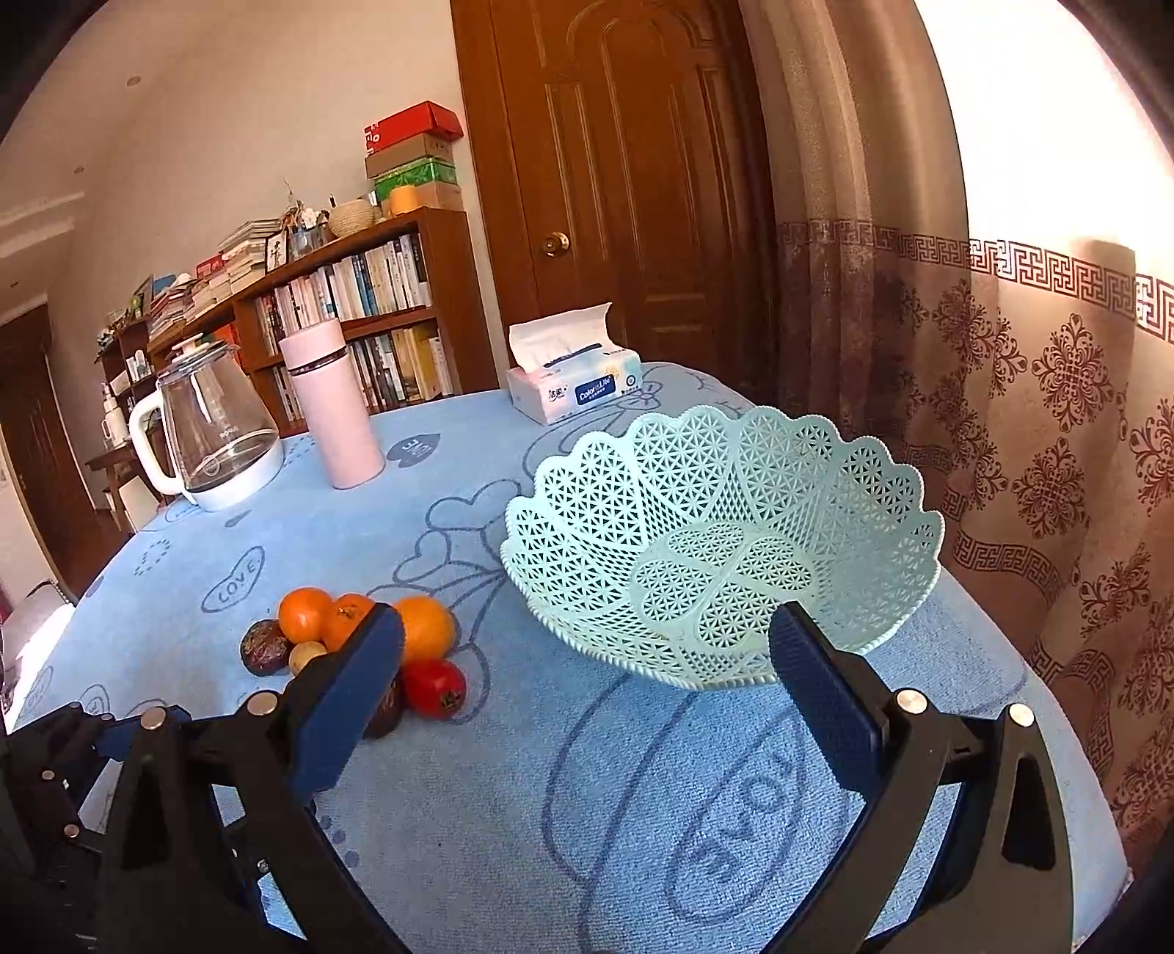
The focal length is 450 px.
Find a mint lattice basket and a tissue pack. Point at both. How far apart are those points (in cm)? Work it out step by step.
Mint lattice basket: pixel (658, 544), depth ≈ 27.0 cm
Tissue pack: pixel (572, 369), depth ≈ 46.0 cm
Difference in the image plane ≈ 16.5 cm
Depth difference = 46.0 - 27.0 = 19.0 cm
Distance = sqrt(difference in the image plane^2 + depth difference^2) = sqrt(16.5^2 + 19.0^2) = 25.2 cm
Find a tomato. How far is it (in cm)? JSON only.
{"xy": [434, 684], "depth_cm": 17.7}
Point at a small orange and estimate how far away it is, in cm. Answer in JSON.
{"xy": [348, 610], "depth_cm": 21.1}
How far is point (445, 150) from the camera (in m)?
0.985
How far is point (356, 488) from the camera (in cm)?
40.5
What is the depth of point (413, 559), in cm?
29.4
